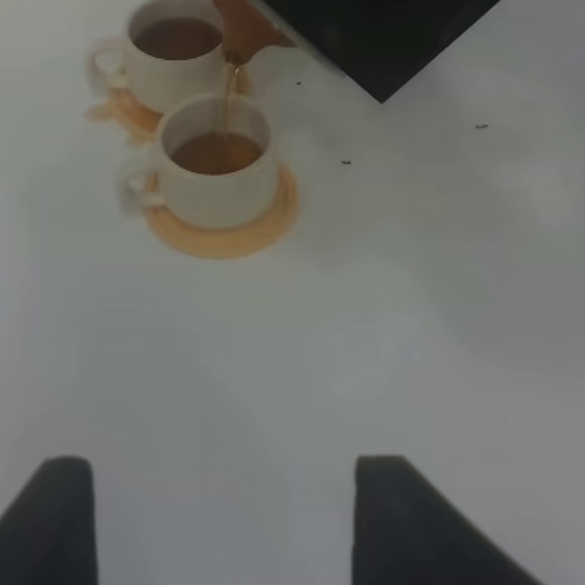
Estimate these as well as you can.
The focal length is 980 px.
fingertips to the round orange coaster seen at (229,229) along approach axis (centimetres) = 23.6
